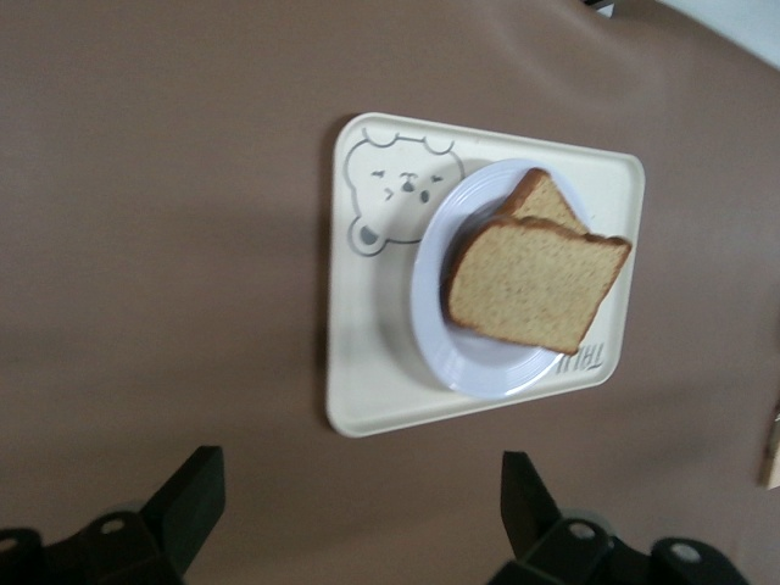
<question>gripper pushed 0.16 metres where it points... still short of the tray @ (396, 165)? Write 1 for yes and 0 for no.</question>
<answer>1</answer>
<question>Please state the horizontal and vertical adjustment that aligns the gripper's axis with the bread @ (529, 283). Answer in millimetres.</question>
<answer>Move 125 millimetres right and 54 millimetres up.</answer>
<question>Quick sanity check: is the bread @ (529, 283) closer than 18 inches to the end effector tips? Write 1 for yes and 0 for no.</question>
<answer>1</answer>
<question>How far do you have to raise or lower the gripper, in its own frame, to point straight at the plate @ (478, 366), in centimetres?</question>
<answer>You'd move 2.8 centimetres down.</answer>
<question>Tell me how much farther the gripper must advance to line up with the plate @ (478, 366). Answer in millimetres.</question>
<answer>It's 288 millimetres.</answer>
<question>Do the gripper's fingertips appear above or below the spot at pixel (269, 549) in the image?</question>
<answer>In the image, the gripper's fingertips are above the spot at pixel (269, 549).</answer>
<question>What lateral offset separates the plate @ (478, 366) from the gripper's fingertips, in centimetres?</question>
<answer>9.1 centimetres right, approximately.</answer>
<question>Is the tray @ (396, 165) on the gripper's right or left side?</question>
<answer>Right, that's it.</answer>
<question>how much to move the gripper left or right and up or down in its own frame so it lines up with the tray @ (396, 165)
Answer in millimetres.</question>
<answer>Move the gripper 12 millimetres right and 152 millimetres up.</answer>
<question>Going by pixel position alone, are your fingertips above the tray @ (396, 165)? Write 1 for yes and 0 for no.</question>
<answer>0.</answer>
